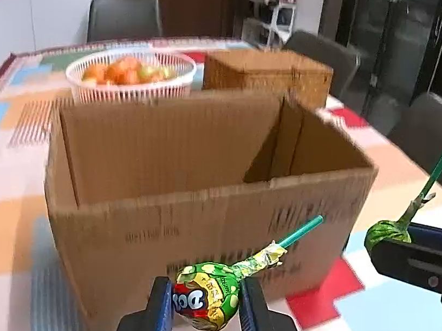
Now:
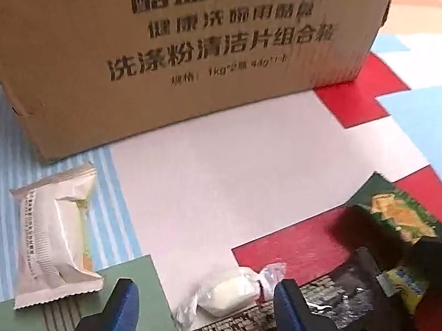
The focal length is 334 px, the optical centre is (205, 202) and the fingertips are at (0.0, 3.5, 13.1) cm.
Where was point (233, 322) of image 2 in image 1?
out of view
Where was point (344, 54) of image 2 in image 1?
[310, 275]
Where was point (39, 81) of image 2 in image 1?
[103, 302]
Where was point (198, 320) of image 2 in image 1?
out of view
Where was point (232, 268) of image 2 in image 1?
out of view
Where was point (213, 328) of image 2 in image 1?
out of view
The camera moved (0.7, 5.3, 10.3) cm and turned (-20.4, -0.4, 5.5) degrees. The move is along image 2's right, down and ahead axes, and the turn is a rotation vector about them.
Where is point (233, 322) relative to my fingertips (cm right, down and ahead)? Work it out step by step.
Match in image 1: out of view, so can't triangulate
Depth: about 13.0 cm
Right of the camera: about 1.1 cm
Down from the camera: about 4.9 cm
Offset = (right, down, depth) - fingertips = (1.1, 4.9, 13.0) - (0.0, 3.5, 13.1) = (1.1, 1.4, -0.1) cm
Between the fingers? maybe
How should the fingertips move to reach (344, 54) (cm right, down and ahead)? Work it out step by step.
Match in image 1: (310, 275)
Lens distortion: too large to triangulate
Depth: about 19.5 cm
Right of the camera: about 9.4 cm
Down from the camera: about -10.0 cm
Offset = (right, down, depth) - fingertips = (9.4, -10.0, 19.5) - (0.0, 3.5, 13.1) = (9.4, -13.5, 6.4) cm
Between the fingers? no
